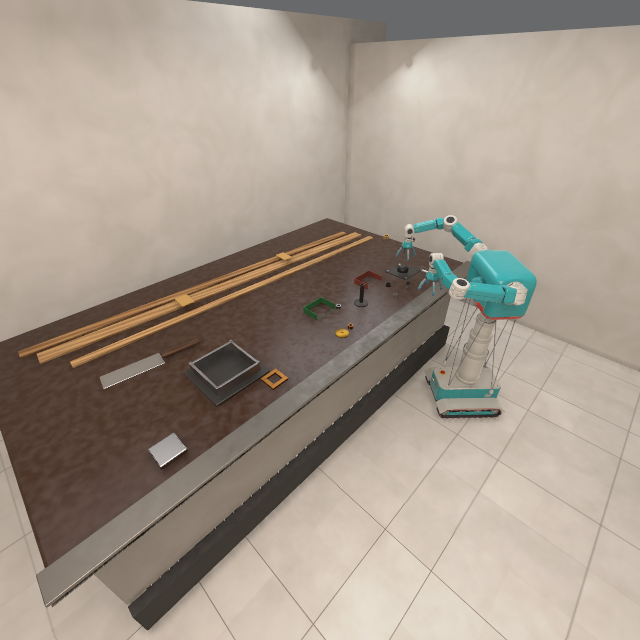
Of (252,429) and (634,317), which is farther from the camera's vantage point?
(634,317)

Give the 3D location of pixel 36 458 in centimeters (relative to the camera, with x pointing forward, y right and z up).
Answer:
(149.3, -122.9, -60.1)

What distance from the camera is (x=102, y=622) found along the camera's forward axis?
5.593 feet

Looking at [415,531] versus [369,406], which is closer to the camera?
[415,531]

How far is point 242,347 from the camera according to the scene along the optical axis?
207.2 cm

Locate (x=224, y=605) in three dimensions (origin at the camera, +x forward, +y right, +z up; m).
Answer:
(1.753, -0.486, -1.454)

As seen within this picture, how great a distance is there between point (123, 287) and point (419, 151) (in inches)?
124.17

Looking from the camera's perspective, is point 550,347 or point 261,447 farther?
point 550,347

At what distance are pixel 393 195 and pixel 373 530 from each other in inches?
133.47

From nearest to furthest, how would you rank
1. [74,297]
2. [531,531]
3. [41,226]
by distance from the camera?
1. [531,531]
2. [41,226]
3. [74,297]

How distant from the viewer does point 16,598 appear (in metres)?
1.786

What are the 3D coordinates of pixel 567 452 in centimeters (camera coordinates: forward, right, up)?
(242.2, 174.0, -93.2)

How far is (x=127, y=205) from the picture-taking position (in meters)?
2.716

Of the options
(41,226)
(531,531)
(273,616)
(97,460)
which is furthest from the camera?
(41,226)

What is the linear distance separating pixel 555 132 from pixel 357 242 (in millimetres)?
1776

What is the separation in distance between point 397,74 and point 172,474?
3.895m

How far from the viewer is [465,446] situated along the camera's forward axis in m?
2.469

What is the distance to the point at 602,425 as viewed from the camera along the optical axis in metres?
2.599

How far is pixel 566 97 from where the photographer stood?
2.609 meters

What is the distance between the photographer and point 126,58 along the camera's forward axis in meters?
2.343

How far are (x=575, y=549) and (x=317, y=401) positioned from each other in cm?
166.4

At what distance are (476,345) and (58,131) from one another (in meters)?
3.148

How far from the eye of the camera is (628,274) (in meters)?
2.807
